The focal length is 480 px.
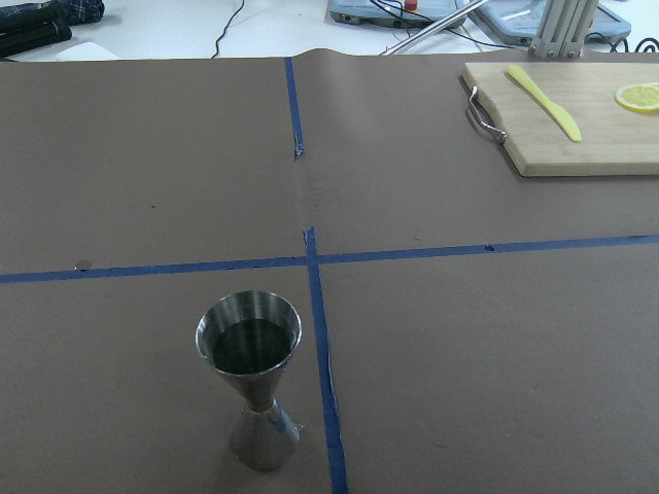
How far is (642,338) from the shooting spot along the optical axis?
36.4cm

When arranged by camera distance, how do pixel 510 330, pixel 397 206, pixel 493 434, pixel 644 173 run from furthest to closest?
pixel 644 173 > pixel 397 206 > pixel 510 330 > pixel 493 434

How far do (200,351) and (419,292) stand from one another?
22.1 cm

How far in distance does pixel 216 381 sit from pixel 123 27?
0.95 m

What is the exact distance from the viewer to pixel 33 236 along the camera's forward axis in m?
0.42

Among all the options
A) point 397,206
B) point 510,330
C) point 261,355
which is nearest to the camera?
point 261,355

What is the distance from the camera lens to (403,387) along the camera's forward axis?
1.083ft

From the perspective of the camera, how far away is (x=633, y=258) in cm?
42.5

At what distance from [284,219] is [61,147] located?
269 millimetres

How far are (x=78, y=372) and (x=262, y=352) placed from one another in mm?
166

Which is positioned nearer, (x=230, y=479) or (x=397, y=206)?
(x=230, y=479)

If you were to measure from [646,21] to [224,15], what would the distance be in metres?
0.99

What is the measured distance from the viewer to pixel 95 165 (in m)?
0.49

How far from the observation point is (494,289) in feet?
1.29

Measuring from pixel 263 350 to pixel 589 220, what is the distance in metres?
0.36

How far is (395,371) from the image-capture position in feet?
1.11

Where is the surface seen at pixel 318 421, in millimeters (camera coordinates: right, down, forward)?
(-7, 112, 311)

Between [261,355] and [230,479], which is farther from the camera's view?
[230,479]

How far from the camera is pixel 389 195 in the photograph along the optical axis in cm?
47.7

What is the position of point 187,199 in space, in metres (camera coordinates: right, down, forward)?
(-0.137, -0.049, 0.462)

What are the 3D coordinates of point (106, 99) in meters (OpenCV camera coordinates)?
(-0.275, -0.185, 0.588)

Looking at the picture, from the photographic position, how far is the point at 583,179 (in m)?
0.50

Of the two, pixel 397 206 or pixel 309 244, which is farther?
pixel 397 206
